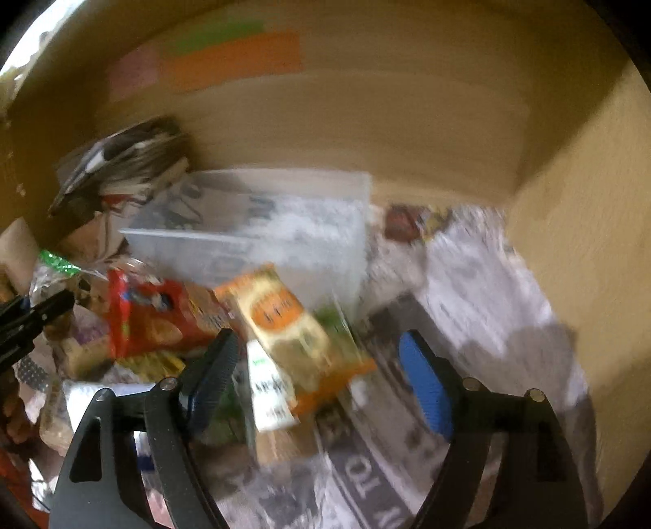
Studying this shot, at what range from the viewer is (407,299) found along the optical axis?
230 mm

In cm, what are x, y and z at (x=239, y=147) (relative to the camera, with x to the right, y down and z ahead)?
(-12.1, -18.5, 33.6)

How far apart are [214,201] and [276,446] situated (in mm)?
355

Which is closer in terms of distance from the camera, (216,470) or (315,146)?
(216,470)

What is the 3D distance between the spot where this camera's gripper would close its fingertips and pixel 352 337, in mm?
28

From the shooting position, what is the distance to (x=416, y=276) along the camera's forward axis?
0.251 meters

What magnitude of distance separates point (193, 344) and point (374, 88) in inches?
13.09

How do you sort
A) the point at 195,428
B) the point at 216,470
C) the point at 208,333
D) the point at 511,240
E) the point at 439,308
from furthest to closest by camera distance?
the point at 511,240, the point at 439,308, the point at 208,333, the point at 216,470, the point at 195,428

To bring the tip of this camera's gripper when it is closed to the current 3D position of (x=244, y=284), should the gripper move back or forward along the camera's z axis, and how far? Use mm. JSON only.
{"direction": "forward", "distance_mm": 36}

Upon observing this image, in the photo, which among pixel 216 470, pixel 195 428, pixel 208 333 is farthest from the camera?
pixel 208 333

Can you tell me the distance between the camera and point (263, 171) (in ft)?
1.020

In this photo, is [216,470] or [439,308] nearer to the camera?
[216,470]

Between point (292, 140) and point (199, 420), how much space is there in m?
0.343

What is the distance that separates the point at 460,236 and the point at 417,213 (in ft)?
0.233

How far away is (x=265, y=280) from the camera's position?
0.166 m

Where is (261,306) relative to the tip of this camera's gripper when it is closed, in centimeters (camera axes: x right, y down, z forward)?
(-3.7, -1.4, 2.3)

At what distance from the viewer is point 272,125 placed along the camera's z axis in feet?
1.005

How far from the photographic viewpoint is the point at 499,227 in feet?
1.031

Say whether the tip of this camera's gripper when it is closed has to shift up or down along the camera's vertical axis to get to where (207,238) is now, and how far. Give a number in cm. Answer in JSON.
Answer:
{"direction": "up", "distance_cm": 6.2}

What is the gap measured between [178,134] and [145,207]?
0.513 feet

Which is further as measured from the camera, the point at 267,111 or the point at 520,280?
the point at 267,111

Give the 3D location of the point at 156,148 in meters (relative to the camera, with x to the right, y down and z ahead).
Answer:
(-0.229, -0.170, 0.269)

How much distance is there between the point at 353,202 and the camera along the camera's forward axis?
0.351 m

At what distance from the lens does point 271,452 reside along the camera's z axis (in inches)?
4.18

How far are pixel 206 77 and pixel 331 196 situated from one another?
0.881 feet

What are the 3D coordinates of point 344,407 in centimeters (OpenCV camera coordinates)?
(1.8, 9.5, 15.5)

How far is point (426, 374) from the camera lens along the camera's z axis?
81mm
